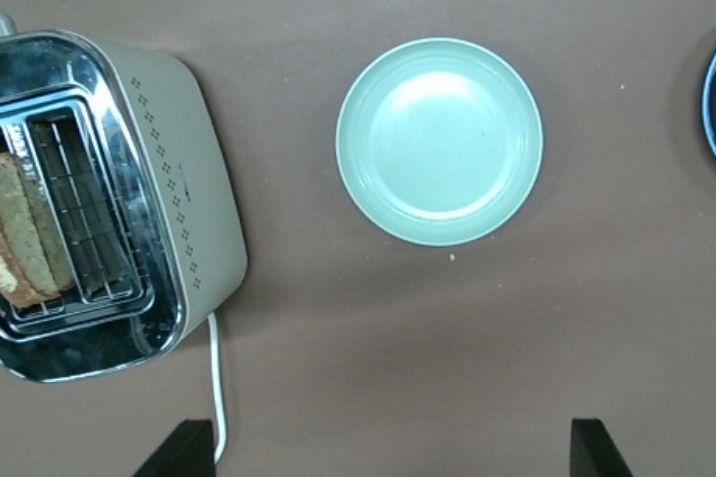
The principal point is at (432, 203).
Measured from the camera, what are the coordinates of the toaster along x right, y down, z forward? Please use centimeters.
Answer: [-22.8, -5.6, 41.7]
